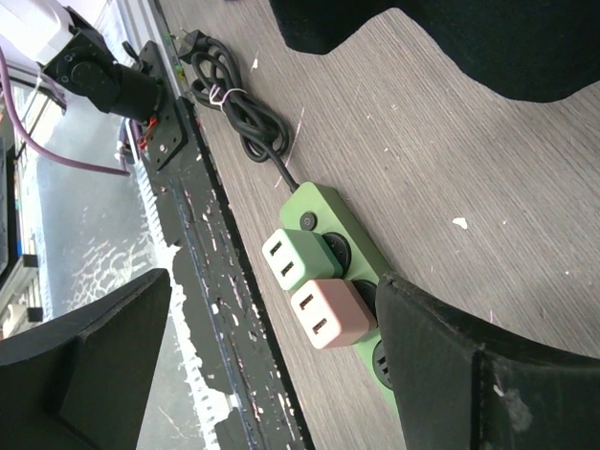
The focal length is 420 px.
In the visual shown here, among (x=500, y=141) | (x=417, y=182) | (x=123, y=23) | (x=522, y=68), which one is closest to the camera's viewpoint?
(x=522, y=68)

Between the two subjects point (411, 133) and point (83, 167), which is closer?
point (411, 133)

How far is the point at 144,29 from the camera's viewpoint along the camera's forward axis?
61.3cm

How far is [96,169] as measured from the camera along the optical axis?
0.614 m

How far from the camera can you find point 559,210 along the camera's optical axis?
250mm

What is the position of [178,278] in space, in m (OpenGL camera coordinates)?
(-0.143, -0.062, -0.478)

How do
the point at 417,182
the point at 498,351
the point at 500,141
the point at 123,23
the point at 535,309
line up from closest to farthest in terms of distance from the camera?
the point at 498,351, the point at 535,309, the point at 500,141, the point at 417,182, the point at 123,23

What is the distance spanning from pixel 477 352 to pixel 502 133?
23.7cm

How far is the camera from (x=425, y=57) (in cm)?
31.6

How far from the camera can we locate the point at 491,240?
27.2cm

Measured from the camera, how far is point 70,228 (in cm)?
70.4

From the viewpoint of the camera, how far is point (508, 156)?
10.69 inches

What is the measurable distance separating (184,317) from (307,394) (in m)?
0.183

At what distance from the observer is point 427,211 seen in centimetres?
30.2

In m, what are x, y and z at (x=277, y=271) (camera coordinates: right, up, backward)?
(-0.016, -0.032, -0.283)

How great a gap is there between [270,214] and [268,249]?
11.4 centimetres

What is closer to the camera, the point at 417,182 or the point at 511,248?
the point at 511,248

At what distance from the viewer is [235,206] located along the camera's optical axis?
435 mm

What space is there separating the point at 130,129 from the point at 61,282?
313 millimetres

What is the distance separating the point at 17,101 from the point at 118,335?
122.8cm

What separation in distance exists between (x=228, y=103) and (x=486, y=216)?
0.263 metres

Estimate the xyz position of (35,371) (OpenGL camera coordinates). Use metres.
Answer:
(-0.044, -0.025, -0.066)

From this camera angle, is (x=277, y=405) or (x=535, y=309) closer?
(x=535, y=309)
